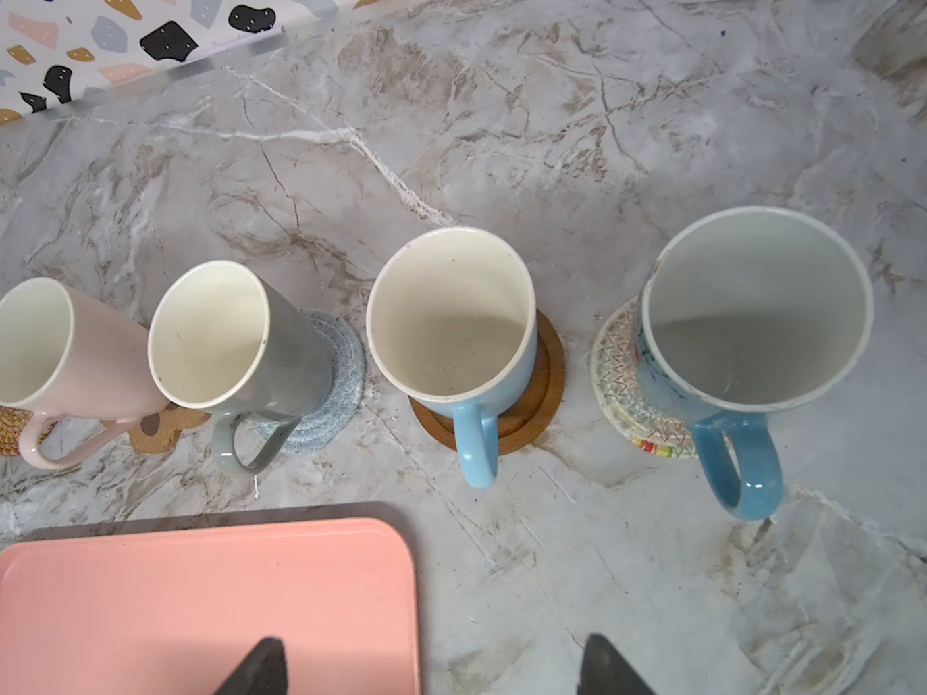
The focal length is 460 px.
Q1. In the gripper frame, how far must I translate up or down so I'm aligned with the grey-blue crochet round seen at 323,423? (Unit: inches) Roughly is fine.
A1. Move 3 in down.

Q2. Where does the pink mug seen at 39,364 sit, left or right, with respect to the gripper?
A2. The pink mug seen at 39,364? left.

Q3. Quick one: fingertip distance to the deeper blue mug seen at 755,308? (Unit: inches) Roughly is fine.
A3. About 9 in.

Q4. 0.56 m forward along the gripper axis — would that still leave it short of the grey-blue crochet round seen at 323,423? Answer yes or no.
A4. No

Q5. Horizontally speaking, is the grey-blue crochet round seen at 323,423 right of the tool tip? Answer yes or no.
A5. No

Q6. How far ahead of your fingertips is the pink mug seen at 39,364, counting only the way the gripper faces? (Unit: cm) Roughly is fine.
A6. It's 24 cm.

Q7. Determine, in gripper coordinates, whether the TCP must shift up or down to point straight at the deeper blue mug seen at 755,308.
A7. Move up.

